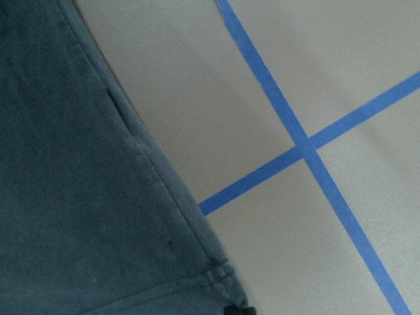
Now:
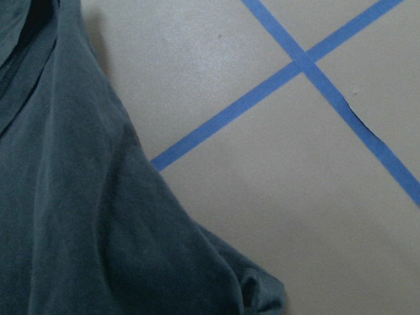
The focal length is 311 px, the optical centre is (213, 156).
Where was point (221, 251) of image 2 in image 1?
out of view
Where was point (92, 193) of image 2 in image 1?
out of view
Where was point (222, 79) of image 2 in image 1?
out of view
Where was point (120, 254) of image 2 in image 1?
out of view
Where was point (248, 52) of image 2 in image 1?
out of view
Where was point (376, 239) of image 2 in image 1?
out of view
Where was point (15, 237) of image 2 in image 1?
out of view
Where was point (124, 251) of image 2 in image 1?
out of view
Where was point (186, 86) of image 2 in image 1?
out of view
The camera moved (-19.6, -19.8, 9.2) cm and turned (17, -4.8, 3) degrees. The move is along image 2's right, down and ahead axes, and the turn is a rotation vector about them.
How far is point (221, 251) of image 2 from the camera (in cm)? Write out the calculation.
In image 1: out of view, so can't triangulate
Estimated depth ≈ 18.1 cm
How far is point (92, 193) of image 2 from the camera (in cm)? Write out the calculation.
In image 1: out of view, so can't triangulate
Estimated depth ≈ 18.2 cm
